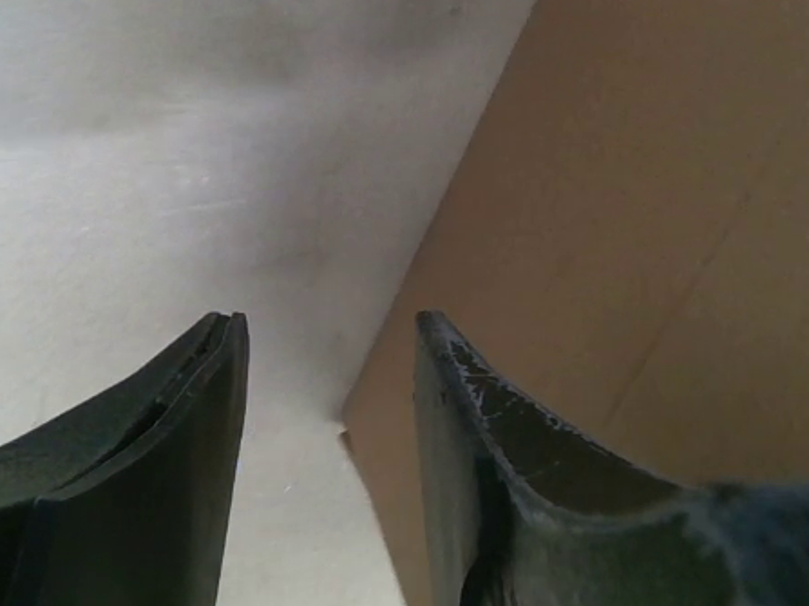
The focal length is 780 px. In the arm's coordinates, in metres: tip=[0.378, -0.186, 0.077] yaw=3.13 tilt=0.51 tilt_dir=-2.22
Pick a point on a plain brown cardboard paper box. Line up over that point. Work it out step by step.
Plain brown cardboard paper box: at (775, 243)
Spot straight below the gripper: (260, 199)
Error right in the image ≈ 0.064 m
Error up in the image ≈ 0.028 m (as if seen from straight overhead; perspective puts the point's pixel below the landing spot)
Image right, in the arm's axes = (cos(yaw), sin(yaw)) = (cos(3.13), sin(3.13)) = (-1.000, 0.012)
Image up, in the arm's axes = (-sin(yaw), cos(yaw)) = (-0.012, -1.000)
Move = error right · image right + error up · image up = 0.064 · (-1.000, 0.012) + 0.028 · (-0.012, -1.000) = (-0.064, -0.027) m
Goal = tip + move = (0.378, -0.186) + (-0.064, -0.027) = (0.314, -0.213) m
Length of the move = √((-0.064)² + (-0.027)²) = 0.069 m
Lined up before the move (within 0.02 m)? 0.069 ≥ 0.02, so no
